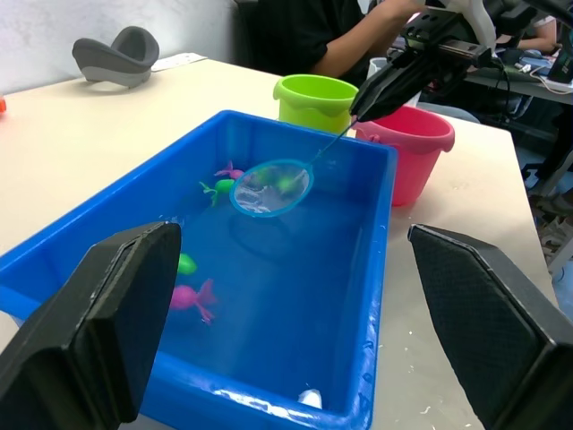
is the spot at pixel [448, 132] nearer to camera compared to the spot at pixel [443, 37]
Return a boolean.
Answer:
false
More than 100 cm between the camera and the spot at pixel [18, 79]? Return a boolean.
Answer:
false
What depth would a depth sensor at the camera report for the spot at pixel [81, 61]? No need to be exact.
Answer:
around 60 cm
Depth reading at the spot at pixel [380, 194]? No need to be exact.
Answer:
around 26 cm
